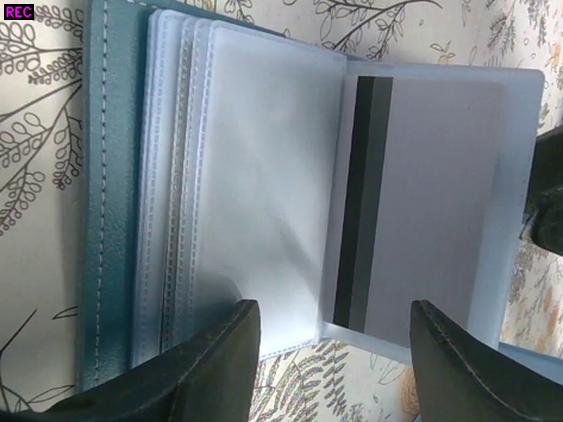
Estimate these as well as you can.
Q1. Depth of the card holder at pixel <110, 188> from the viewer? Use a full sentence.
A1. The card holder at pixel <110, 188> lies at roughly 12.3 cm from the camera.

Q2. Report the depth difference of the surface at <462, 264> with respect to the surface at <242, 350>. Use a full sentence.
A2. The depth of the surface at <462, 264> minus the depth of the surface at <242, 350> comes out to 2.4 cm.

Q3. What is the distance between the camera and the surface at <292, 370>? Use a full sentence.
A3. From the lens, the surface at <292, 370> is about 18.8 cm away.

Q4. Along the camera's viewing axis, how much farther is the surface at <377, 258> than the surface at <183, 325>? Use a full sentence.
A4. The difference in camera distance, the surface at <377, 258> minus the surface at <183, 325>, is 2.6 cm.

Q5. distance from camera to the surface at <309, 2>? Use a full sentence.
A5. The surface at <309, 2> appears at a camera distance of 16.4 cm.

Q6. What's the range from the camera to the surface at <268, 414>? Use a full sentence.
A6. The surface at <268, 414> has a depth from the camera of 18.3 cm.

